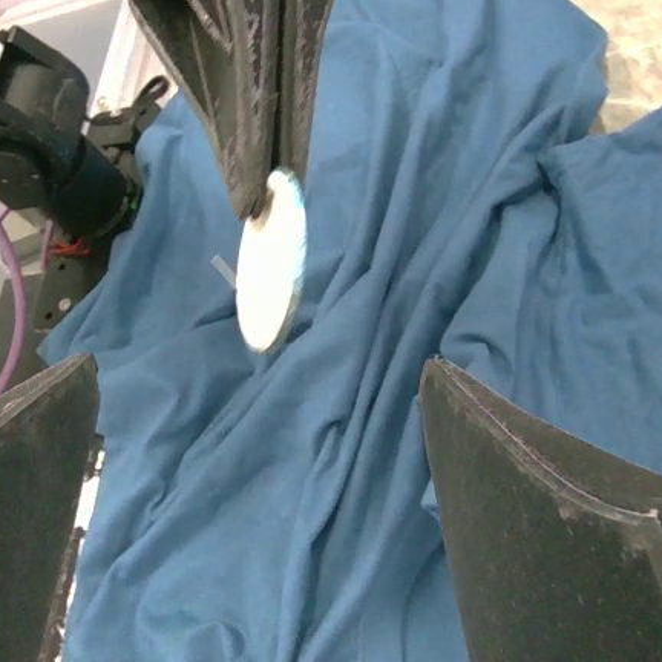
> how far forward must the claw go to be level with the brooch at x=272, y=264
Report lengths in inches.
0.7 inches.
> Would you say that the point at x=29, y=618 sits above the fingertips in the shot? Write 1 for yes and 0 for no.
0.
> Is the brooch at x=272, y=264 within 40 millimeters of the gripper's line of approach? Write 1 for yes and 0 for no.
1
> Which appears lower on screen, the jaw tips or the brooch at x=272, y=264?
The jaw tips.
